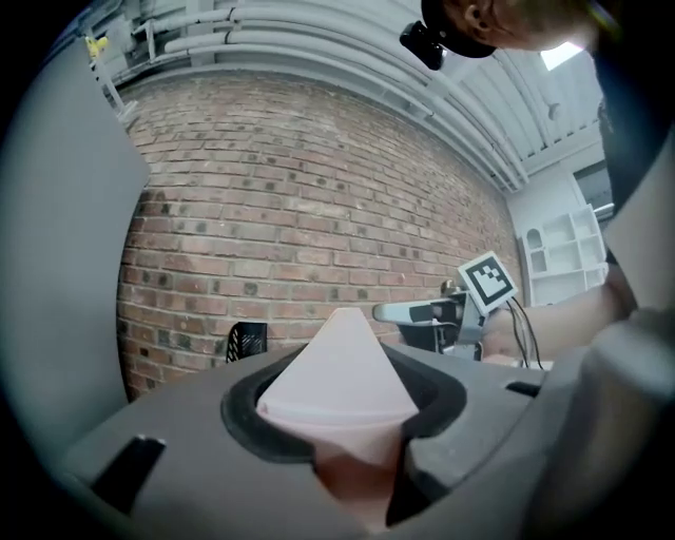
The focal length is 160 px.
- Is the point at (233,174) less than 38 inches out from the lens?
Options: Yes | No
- Yes
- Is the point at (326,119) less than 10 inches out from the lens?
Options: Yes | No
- No
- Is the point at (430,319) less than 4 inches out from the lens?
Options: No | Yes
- No
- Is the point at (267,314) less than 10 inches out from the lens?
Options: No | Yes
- No
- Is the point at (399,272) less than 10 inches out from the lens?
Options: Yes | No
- No
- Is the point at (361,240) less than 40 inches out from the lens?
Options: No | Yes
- Yes
